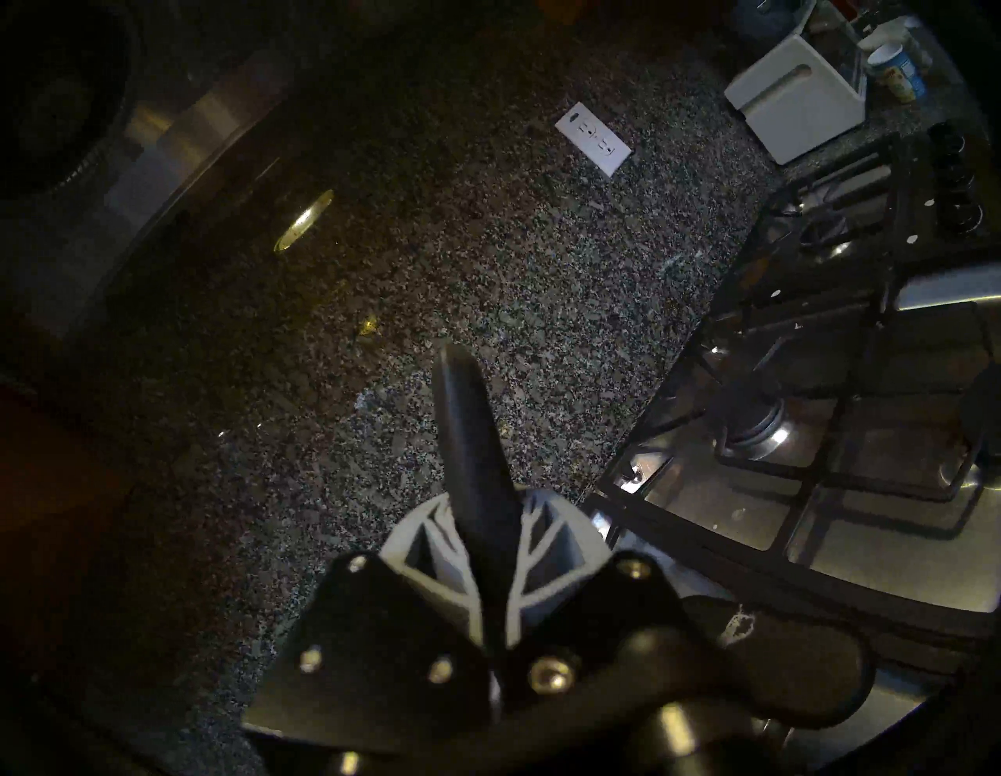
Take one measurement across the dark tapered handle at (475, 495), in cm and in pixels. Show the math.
Real size ~ 1.8 cm
Edges: (450, 502), (513, 485)
Size in pixels = sqrt((513 - 450)**2 + (502 - 485)**2) = 65 px
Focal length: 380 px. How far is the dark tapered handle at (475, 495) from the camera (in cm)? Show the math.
Distance = focal length * real size / size in pixels = 380 * 1.8 / 65 = 10.5 cm
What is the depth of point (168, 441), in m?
0.39
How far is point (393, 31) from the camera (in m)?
0.44
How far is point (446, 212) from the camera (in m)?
0.48
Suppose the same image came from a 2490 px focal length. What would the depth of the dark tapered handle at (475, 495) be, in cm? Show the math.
Distance = focal length * real size / size in pixels = 2490 * 1.8 / 65 = 69.0 cm
